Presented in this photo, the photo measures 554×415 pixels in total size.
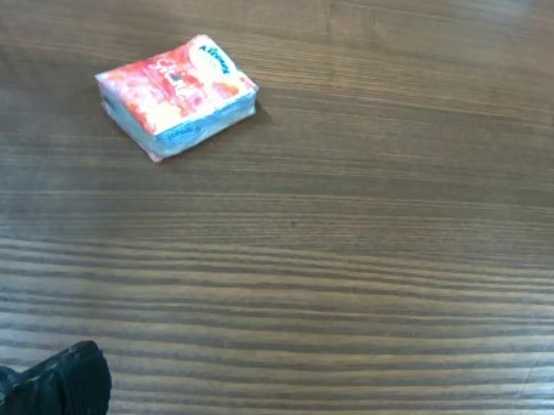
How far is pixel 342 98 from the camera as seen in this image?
0.318 meters

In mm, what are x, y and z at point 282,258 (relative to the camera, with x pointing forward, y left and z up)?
(253, -4, -27)

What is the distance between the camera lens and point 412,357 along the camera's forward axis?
0.234 m

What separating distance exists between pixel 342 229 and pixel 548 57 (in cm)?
27.3

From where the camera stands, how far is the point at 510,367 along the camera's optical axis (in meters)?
0.236

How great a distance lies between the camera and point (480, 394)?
22.7 centimetres

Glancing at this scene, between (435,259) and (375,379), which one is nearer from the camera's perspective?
(375,379)

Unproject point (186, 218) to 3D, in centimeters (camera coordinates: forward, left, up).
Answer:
(25.8, 4.7, -0.6)

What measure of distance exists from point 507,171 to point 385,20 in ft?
0.524

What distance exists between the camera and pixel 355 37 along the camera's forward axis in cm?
35.2

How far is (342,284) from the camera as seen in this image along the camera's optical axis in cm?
24.9

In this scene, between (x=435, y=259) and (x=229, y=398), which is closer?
(x=229, y=398)

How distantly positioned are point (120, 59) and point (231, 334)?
0.189 meters

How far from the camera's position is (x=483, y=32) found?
38.1cm

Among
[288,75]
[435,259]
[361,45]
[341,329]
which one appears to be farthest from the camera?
[361,45]

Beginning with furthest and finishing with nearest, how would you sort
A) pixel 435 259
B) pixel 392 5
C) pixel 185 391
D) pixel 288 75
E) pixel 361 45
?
1. pixel 392 5
2. pixel 361 45
3. pixel 288 75
4. pixel 435 259
5. pixel 185 391

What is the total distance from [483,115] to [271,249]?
19.7cm

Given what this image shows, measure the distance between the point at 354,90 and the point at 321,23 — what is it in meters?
0.070

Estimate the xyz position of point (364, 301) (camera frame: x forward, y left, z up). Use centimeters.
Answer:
(24.6, -4.7, -5.0)

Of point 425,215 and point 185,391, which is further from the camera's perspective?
point 425,215

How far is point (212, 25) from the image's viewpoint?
33.6 cm

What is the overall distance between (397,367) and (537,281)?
4.30 inches

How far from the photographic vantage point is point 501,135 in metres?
0.322
